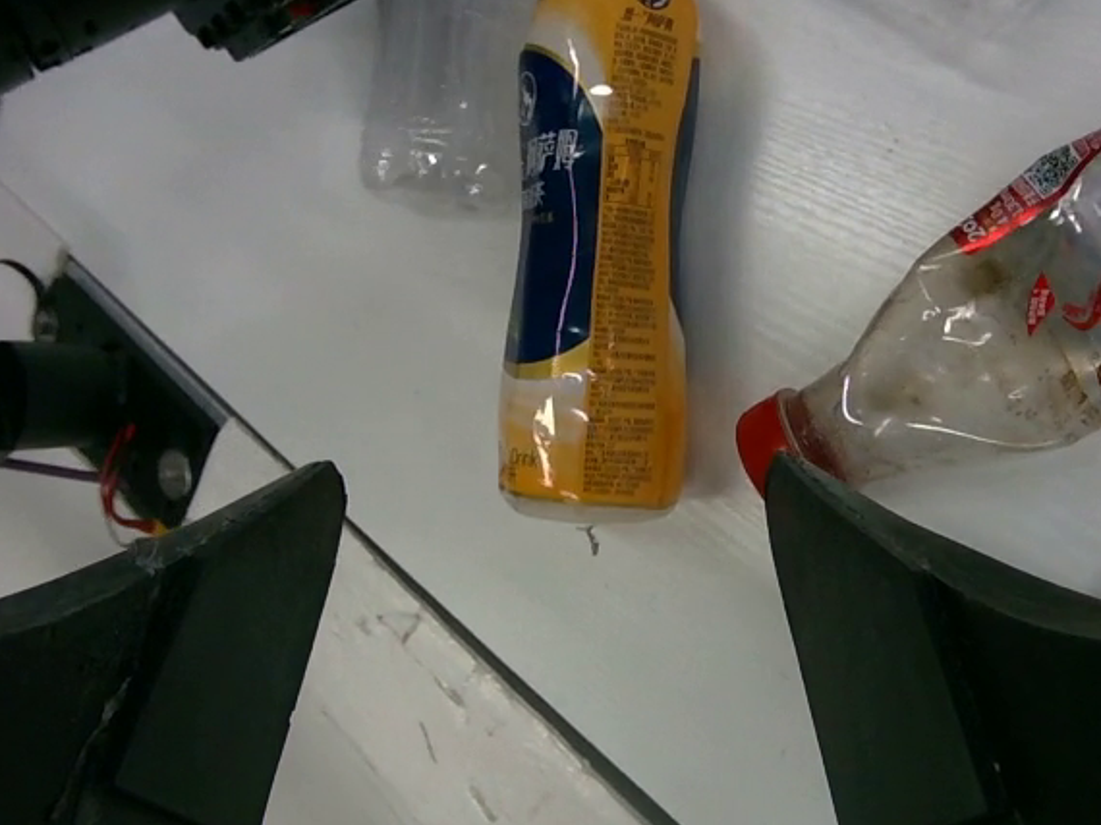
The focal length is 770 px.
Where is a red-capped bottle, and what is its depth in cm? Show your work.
Position in the image: (1001, 362)
Opposite edges: (965, 218), (1078, 438)
Size in pixels = sqrt((1078 - 965)^2 + (438 - 218)^2) = 247 px
True size ≈ 6.5 cm
Distance = focal length * true size / size in pixels = 770 * 6.5 / 247 = 20.3 cm
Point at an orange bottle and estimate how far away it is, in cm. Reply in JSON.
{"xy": [599, 236], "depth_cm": 24.1}
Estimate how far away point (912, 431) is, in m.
0.214
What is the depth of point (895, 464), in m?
0.224
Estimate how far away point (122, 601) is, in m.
0.082
